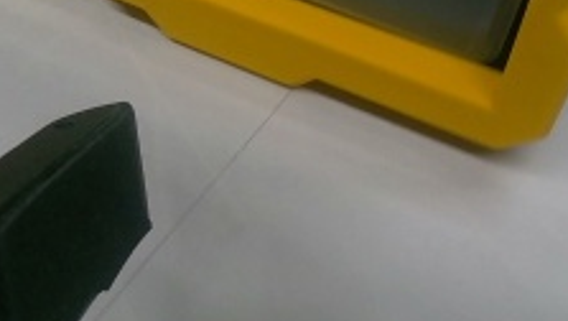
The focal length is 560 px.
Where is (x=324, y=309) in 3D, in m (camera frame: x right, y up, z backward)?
(0.010, -0.035, -0.134)

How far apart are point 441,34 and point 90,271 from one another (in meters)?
0.11

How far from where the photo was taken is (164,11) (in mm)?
186

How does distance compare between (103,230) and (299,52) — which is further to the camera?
(299,52)

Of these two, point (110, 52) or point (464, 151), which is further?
point (110, 52)

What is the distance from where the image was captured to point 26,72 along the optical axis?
185 millimetres

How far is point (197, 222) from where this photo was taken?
5.88 inches

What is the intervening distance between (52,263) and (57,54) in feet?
0.47

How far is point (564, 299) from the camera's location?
133 millimetres

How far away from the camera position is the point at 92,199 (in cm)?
7.1

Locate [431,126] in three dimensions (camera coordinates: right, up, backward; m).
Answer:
(0.047, 0.011, -0.169)

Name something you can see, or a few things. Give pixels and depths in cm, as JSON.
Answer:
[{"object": "yellow drawer cabinet", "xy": [365, 44], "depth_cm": 15.6}]

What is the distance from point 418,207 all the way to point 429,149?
0.02 meters

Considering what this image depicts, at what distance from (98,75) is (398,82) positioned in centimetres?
9.6

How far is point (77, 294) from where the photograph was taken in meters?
0.07

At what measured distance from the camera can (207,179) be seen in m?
0.16

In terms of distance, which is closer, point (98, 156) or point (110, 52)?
point (98, 156)

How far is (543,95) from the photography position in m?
0.13
